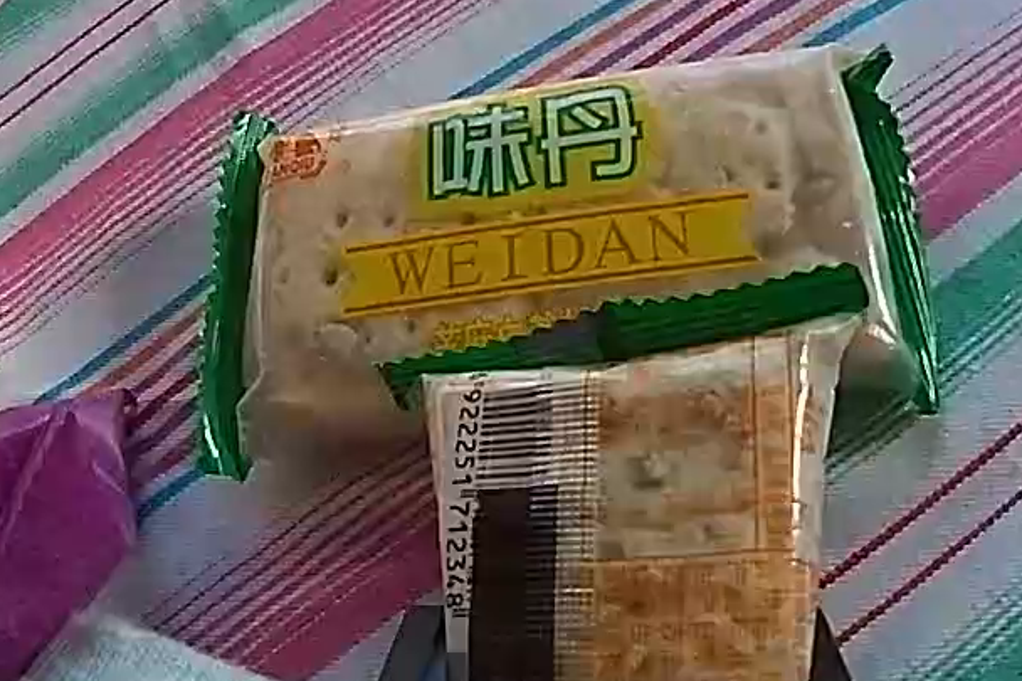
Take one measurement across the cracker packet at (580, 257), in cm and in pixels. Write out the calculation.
Real size ≈ 10.8 cm
Edge pixels: (210, 293), (920, 224)
Size in the image = √((920 − 210)² + (293 − 224)²) = 713 px
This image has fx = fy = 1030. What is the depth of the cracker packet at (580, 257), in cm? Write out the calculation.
Depth = focal length × real size ÷ size in the image = 1030 × 10.8 ÷ 713 = 15.6 cm
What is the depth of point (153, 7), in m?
0.197
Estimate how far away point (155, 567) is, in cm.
15.3
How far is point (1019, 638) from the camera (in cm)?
12.9
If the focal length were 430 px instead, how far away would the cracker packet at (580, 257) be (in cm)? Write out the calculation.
Depth = focal length × real size ÷ size in the image = 430 × 10.8 ÷ 713 = 6.5 cm
